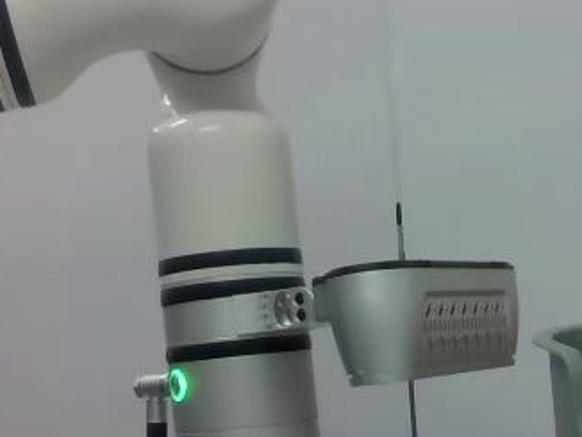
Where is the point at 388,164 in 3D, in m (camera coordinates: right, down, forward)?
(0.084, -0.047, 0.935)

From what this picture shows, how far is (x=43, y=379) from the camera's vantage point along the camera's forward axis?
94.5 centimetres

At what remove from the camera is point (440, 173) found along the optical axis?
0.934 m

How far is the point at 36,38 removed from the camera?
1.393 feet

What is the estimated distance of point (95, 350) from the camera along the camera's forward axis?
3.095 feet

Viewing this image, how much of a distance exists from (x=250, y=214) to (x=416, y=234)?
50.9cm

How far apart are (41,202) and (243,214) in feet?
1.733

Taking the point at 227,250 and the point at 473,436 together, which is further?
the point at 473,436

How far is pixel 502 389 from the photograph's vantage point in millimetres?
943

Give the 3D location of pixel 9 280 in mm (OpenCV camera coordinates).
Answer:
(-233, 53, 942)

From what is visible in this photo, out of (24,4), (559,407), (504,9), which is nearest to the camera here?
(24,4)

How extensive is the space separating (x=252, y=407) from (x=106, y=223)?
1.748ft

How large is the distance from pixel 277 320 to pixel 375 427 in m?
0.536

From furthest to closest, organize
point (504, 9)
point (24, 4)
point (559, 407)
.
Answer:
1. point (504, 9)
2. point (559, 407)
3. point (24, 4)

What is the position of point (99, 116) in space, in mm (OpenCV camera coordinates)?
(-158, -84, 934)

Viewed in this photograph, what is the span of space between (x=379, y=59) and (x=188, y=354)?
1.771 feet

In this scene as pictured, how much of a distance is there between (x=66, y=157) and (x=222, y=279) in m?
0.530

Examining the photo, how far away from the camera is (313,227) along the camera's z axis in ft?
3.080

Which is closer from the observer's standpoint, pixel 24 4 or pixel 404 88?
pixel 24 4

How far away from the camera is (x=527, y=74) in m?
0.927

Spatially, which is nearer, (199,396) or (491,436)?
(199,396)

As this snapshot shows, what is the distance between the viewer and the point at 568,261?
3.066 feet

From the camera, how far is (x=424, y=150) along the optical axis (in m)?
0.934
